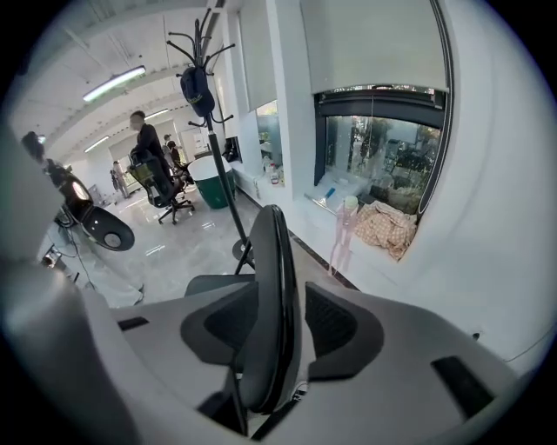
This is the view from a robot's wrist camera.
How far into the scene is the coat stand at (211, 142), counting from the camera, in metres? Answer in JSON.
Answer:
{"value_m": 0.667}
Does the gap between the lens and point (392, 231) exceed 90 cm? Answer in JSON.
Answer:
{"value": false}
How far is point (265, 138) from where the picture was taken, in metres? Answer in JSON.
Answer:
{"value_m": 1.697}
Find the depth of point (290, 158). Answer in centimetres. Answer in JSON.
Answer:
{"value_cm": 81.8}
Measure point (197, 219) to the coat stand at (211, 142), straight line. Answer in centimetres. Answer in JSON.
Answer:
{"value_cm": 143.4}
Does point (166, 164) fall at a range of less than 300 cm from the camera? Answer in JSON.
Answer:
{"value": true}
